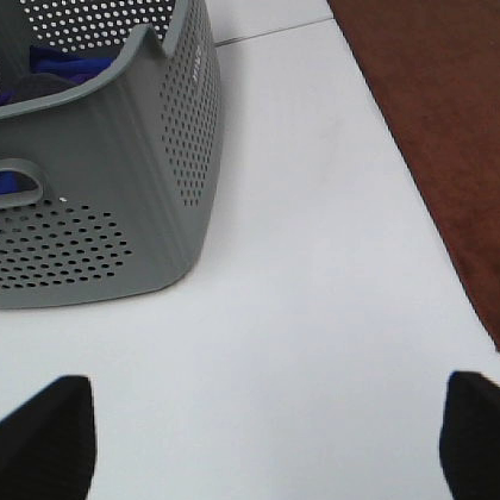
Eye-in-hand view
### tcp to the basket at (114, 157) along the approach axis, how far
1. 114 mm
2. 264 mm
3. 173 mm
2

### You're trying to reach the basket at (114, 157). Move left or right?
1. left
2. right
1

